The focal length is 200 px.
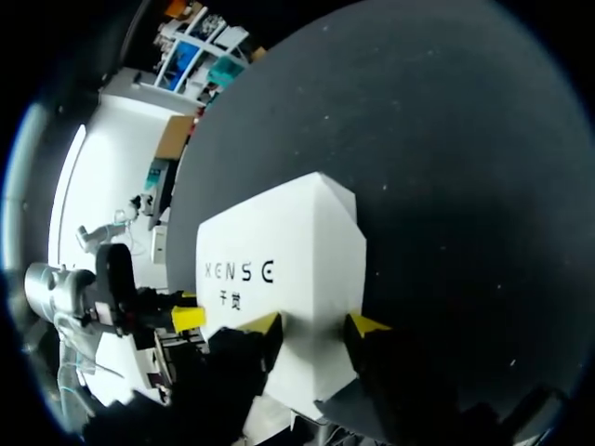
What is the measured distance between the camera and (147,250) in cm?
217.6

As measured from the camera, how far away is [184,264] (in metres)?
0.39

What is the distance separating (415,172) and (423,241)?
0.153 feet

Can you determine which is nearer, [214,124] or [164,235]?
[214,124]

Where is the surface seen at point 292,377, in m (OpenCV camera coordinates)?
(-0.012, 0.088, 0.100)

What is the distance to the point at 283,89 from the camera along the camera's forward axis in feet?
0.74

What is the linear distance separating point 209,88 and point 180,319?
347.1 centimetres

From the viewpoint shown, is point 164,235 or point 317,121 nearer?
point 317,121

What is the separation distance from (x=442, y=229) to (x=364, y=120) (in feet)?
0.36

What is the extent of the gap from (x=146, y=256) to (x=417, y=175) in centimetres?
329.3

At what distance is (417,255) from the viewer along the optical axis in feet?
0.35

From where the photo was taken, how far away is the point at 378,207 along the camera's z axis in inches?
5.03

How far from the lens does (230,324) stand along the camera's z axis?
5.96 inches

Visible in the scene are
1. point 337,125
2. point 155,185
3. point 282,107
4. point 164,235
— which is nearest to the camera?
point 337,125

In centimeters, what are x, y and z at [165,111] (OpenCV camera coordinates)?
(-240.4, -211.8, 201.9)

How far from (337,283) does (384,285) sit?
0.118ft

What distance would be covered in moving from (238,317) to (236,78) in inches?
25.26

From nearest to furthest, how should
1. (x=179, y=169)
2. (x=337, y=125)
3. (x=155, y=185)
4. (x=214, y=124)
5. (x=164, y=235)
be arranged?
(x=337, y=125), (x=214, y=124), (x=179, y=169), (x=155, y=185), (x=164, y=235)

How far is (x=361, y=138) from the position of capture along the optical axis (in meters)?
0.14

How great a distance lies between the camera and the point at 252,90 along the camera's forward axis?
0.983 ft

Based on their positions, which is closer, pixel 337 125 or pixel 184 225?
pixel 337 125

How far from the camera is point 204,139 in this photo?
17.59 inches

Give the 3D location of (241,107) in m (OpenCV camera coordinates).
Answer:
(-0.142, -0.267, 0.313)
